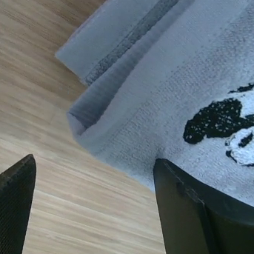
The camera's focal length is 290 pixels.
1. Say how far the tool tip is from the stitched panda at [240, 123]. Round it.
It's 8cm.
